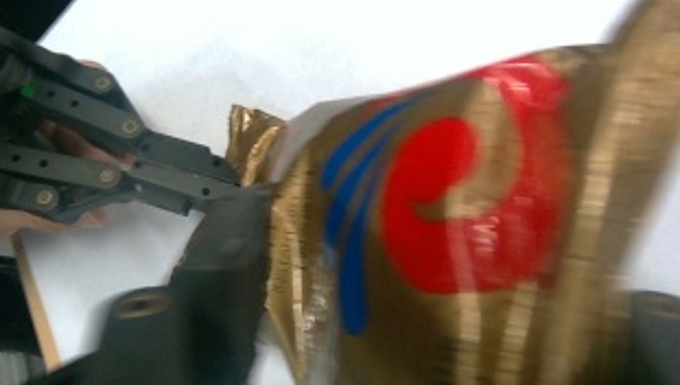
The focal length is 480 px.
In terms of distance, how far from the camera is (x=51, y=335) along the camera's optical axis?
24.9 cm

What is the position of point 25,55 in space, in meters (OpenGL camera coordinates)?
(-0.125, 0.054, -0.184)

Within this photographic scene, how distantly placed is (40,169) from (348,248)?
0.14 m

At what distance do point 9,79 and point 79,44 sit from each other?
16.9 cm

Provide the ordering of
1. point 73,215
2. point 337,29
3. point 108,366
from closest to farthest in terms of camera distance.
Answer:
point 108,366
point 73,215
point 337,29

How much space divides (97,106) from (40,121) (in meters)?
0.03

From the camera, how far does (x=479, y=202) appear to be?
0.08 metres

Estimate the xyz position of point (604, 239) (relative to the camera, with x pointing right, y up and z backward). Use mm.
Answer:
(40, -7, -73)

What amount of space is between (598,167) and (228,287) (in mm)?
62

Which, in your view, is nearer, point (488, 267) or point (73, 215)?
point (488, 267)

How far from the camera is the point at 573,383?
0.236 feet

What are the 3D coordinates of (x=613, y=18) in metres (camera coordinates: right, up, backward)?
(0.092, 0.059, -0.161)

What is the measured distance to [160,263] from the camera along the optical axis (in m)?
0.23

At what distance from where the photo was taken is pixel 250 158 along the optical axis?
186 millimetres

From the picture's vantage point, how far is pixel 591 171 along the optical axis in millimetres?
73

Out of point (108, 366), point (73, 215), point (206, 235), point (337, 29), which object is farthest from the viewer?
point (337, 29)

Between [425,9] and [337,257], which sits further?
[425,9]

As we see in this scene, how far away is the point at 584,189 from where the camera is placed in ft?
0.24

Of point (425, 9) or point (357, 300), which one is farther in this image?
point (425, 9)

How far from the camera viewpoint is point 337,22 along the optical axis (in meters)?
0.22

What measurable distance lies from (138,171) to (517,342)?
5.86 inches

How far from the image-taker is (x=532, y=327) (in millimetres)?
73

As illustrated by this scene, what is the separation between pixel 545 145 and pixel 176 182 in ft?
0.45
